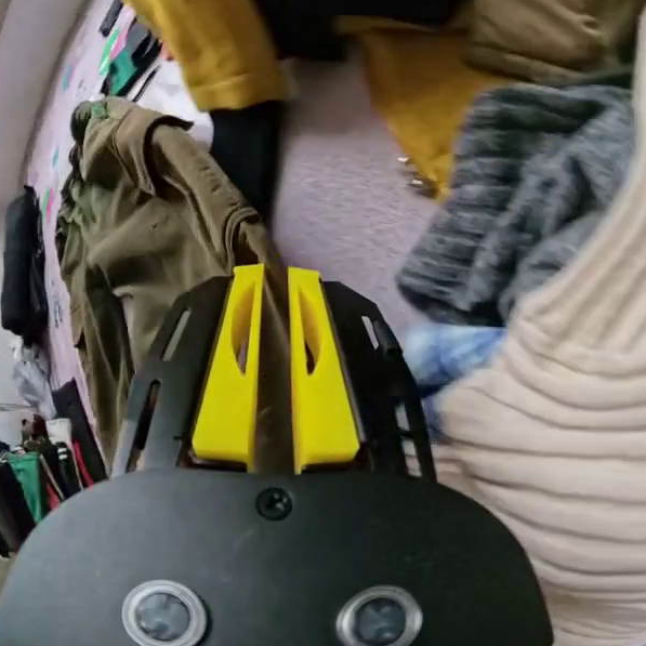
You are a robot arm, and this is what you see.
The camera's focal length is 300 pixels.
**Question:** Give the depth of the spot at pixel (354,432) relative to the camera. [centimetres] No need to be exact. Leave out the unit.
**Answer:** 7

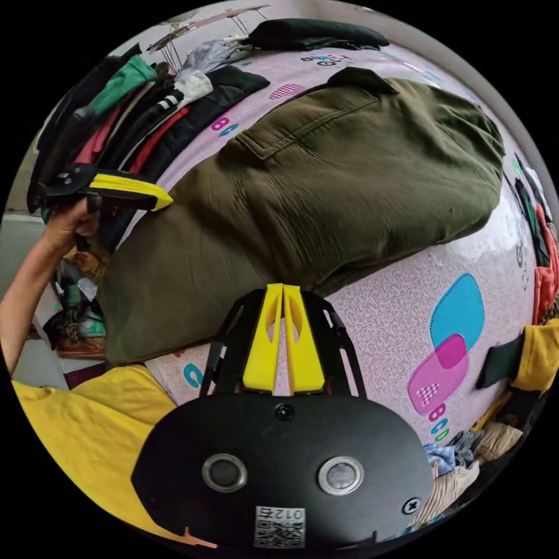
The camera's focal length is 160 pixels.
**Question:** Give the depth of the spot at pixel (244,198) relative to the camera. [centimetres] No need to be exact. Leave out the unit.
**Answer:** 19

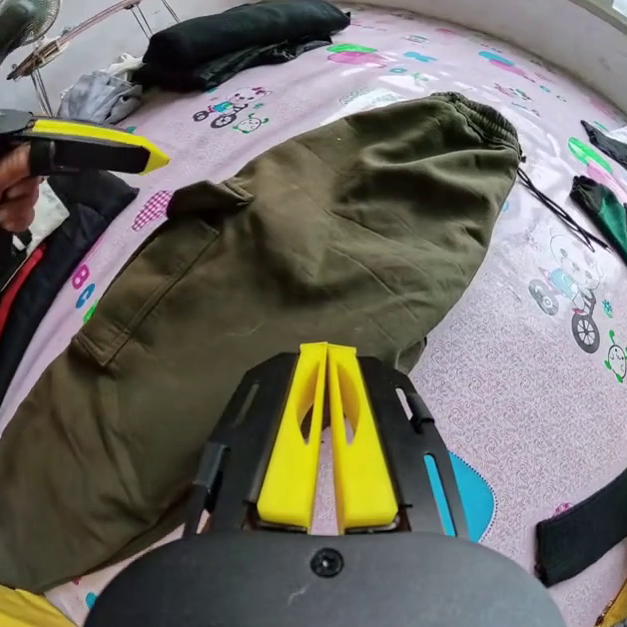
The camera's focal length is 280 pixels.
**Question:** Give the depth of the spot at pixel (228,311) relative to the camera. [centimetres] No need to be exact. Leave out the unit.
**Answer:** 31

